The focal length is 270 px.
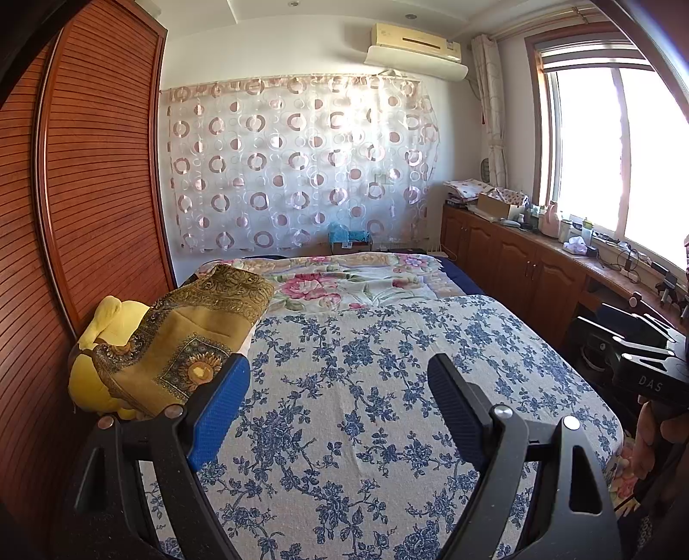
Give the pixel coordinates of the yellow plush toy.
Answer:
[90, 384]

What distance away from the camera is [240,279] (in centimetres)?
41.7

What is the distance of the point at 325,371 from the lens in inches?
13.77

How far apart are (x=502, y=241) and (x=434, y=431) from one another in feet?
5.167

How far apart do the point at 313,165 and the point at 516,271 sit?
1.533m

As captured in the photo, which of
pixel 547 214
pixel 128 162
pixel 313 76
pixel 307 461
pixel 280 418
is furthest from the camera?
pixel 313 76

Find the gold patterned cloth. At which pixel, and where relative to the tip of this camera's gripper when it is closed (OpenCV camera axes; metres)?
(194, 332), offset (-0.183, 0.020, 0.174)

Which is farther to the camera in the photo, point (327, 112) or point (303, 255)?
point (303, 255)

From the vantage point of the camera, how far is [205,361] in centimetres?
27.8

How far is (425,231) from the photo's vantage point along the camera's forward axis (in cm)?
209.9

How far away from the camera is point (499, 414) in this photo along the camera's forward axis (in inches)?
2.56

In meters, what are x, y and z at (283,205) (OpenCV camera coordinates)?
(-0.393, -0.616, 1.859)

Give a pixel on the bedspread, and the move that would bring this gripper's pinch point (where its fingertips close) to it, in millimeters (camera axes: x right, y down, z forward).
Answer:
(366, 366), offset (41, 72, 226)

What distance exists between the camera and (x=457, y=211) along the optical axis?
186.5 centimetres

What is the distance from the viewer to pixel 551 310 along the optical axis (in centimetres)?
106.6

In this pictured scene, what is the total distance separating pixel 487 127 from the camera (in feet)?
5.096

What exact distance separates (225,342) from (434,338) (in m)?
0.314

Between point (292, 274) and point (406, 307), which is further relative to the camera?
point (292, 274)

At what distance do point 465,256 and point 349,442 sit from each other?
190.8cm

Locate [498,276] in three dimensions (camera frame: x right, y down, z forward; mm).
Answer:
(1045, -83, 1500)
